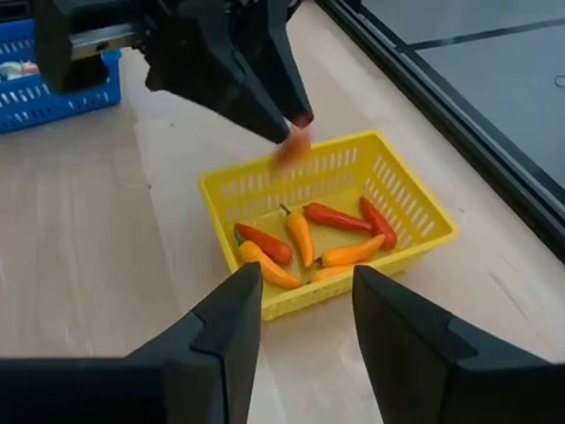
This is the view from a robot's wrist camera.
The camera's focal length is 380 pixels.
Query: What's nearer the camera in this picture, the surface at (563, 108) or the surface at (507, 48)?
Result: the surface at (563, 108)
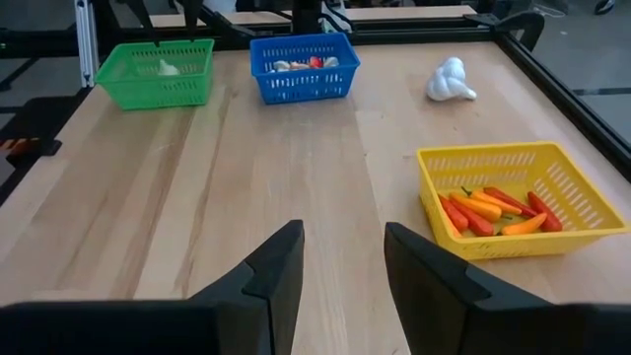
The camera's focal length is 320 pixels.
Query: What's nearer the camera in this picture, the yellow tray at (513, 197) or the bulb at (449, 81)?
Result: the yellow tray
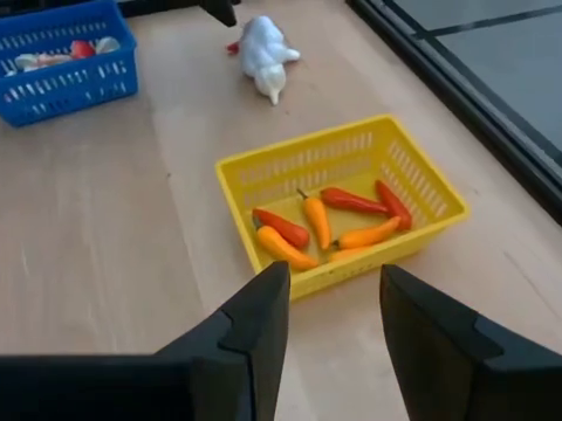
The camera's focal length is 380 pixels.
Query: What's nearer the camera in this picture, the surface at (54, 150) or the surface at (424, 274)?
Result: the surface at (424, 274)
